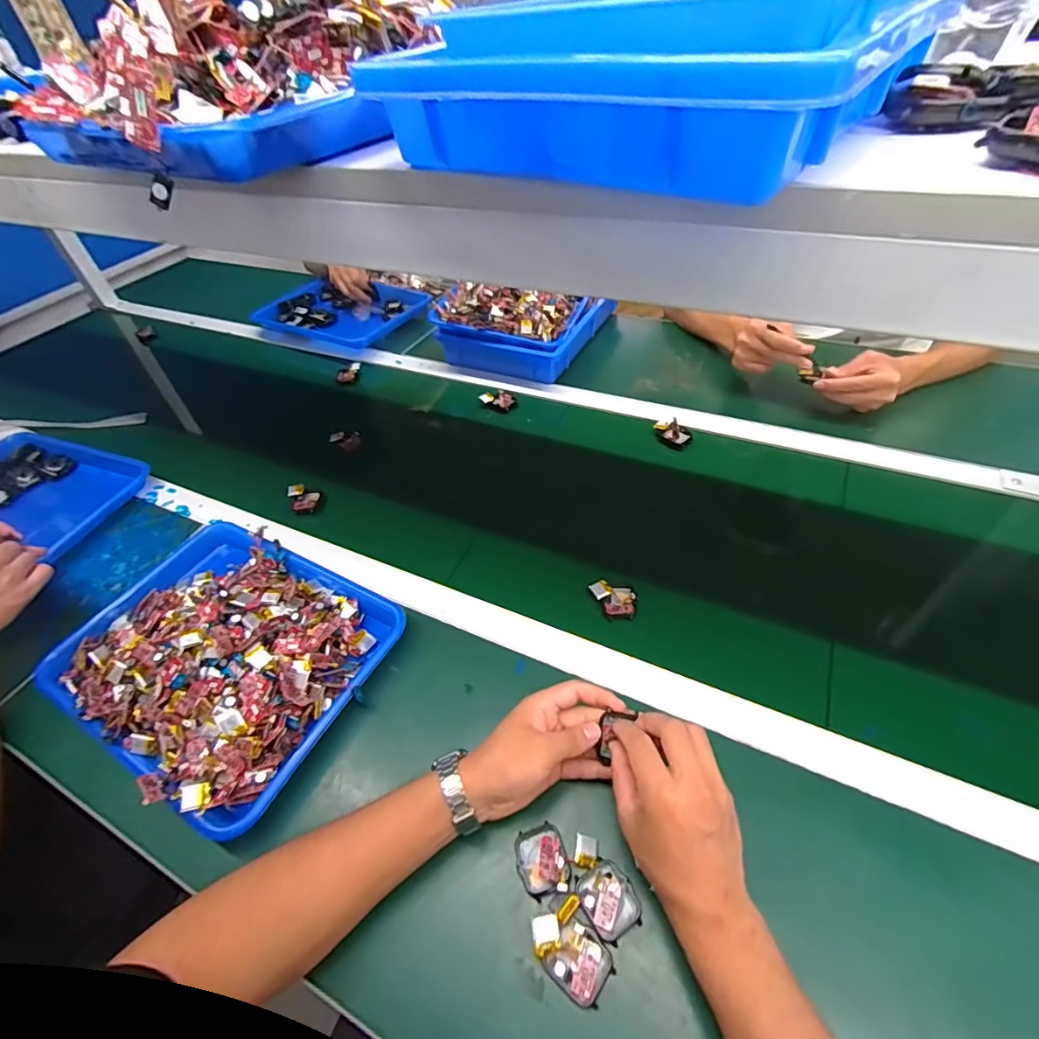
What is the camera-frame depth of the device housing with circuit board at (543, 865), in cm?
40.0
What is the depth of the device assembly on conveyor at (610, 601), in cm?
56.1
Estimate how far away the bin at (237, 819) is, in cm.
53.6
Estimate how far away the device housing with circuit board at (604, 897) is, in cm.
38.1
